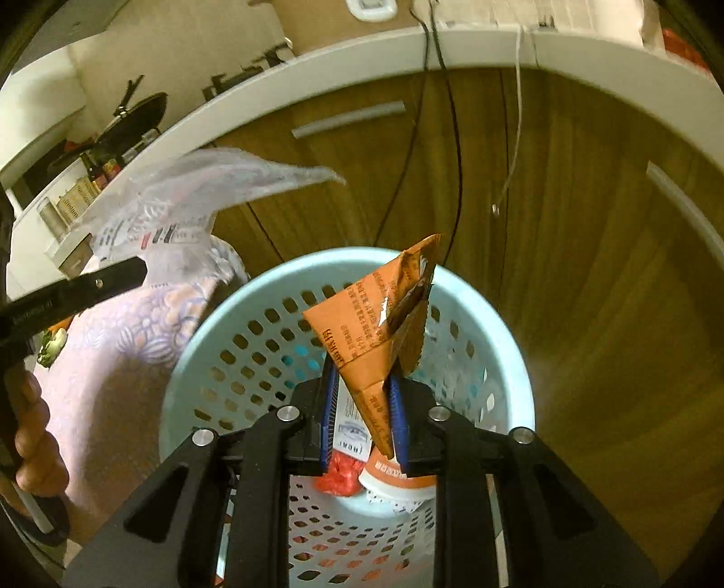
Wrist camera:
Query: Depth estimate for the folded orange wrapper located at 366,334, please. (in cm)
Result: 10.1 centimetres.
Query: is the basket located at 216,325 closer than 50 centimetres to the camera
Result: Yes.
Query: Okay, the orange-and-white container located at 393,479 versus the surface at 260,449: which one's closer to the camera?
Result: The surface at 260,449.
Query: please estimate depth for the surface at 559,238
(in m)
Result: 0.321 metres.
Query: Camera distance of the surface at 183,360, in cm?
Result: 21.0 centimetres.
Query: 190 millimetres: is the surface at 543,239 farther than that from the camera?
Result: Yes.
